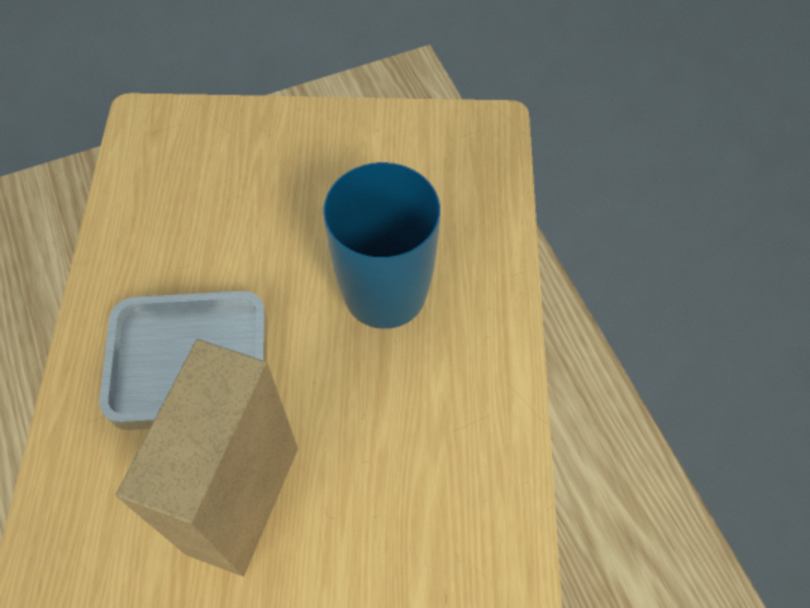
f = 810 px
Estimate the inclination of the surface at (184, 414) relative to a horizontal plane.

0 deg.

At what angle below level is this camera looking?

62 deg.

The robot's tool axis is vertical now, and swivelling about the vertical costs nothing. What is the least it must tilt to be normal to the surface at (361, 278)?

89 deg.

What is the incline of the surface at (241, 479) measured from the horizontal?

90 deg.

